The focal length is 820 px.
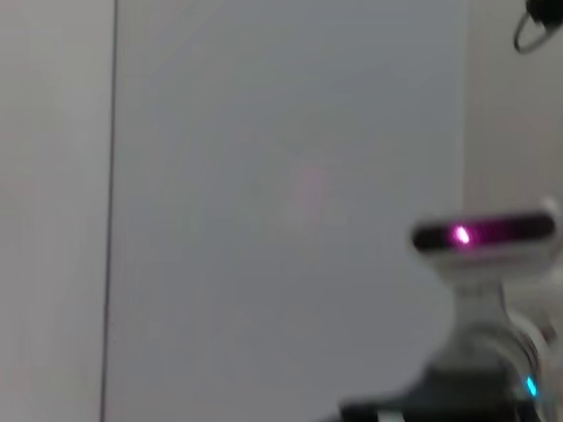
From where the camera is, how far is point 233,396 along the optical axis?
0.92m

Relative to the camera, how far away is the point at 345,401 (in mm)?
904

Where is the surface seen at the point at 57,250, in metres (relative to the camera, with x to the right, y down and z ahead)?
(-0.226, 0.040, 0.847)

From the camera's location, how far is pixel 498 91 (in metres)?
1.89

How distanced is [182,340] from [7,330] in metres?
0.22

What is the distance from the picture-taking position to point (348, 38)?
3.006 ft

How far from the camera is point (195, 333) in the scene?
3.058ft

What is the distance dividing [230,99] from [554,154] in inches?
45.67

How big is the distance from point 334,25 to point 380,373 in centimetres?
39.1

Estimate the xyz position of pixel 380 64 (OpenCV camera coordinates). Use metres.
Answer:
(0.111, -0.164, 0.911)

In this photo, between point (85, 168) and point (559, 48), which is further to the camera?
point (559, 48)

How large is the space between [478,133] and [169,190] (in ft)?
3.65

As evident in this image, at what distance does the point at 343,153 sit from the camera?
91.5cm

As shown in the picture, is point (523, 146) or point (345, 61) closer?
point (345, 61)

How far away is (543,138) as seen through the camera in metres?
1.88

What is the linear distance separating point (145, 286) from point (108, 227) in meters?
0.08

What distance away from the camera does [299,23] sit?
924 millimetres

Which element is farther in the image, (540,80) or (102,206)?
(540,80)

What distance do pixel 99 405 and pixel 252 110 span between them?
1.224 feet

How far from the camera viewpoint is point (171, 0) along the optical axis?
946 millimetres

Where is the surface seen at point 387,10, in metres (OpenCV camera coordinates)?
(0.118, -0.224, 0.911)
